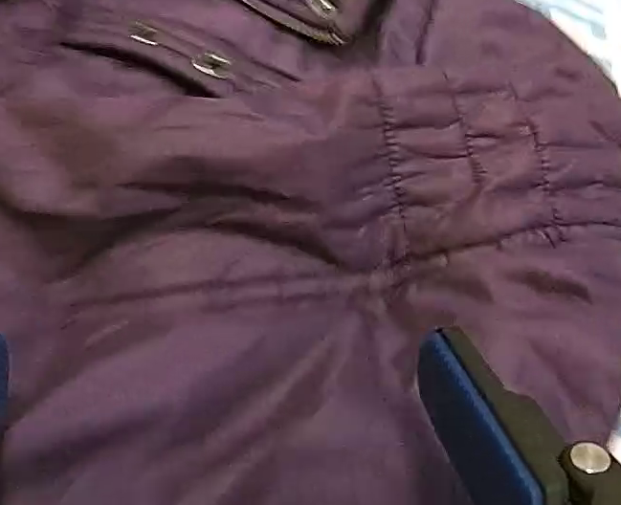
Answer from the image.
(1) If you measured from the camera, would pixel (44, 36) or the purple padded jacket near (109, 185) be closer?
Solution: the purple padded jacket near (109, 185)
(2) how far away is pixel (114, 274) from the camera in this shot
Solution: 14.8 centimetres
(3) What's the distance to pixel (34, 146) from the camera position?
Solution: 15.9 centimetres
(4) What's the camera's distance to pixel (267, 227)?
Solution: 16.0 centimetres
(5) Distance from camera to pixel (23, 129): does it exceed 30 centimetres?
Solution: no
